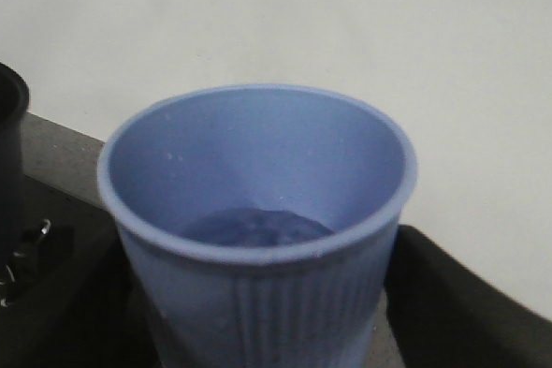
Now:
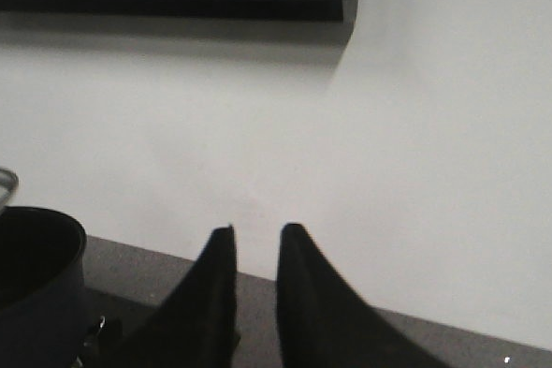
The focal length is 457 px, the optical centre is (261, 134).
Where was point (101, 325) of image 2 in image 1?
[44, 231]
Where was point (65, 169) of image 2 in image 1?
[24, 30]
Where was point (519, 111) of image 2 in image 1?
out of view
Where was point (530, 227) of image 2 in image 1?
out of view
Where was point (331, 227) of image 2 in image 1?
hidden
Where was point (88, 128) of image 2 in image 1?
out of view
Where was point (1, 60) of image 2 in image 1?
out of view
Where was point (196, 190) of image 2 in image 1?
[191, 83]
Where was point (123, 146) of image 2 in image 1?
[103, 10]
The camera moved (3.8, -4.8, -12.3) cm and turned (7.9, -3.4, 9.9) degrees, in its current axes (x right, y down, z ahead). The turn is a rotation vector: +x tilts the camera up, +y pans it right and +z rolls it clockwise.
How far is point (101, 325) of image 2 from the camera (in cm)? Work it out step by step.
Match in image 1: (44, 231)
Lens distortion: small
With the camera's turn undone = (44, 231) rotated by (-7.9, 3.4, -9.9) degrees = (93, 331)
Disparity in x = 93 - 101 = -8 px, too small to triangulate
Depth ≈ 38.8 cm
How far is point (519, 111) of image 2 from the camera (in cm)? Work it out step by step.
Match in image 1: out of view, so can't triangulate
Depth ≈ 41.4 cm
